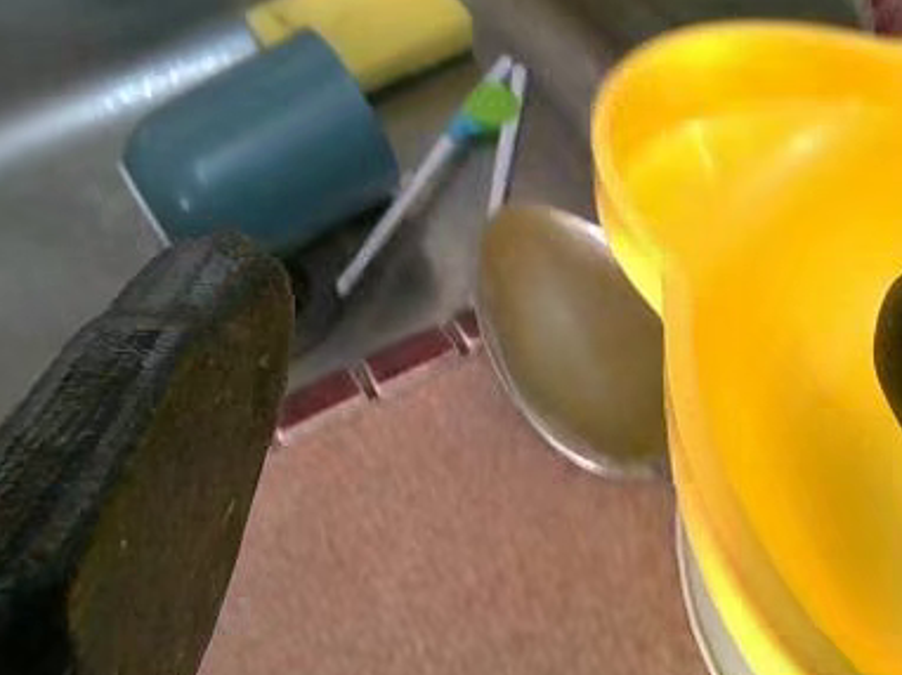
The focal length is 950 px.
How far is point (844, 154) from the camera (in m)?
0.143
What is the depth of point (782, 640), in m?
0.094
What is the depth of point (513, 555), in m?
0.157
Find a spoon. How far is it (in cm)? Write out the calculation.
Location: (560, 341)
Edge pixels: (566, 214), (572, 462)
Span in pixels = √((572 − 566)² + (462 − 214)²) = 248 px
Physical span ≈ 4.4 cm
Depth = focal length × physical span / span in pixels = 950 × 4.4 / 248 = 16.9 cm
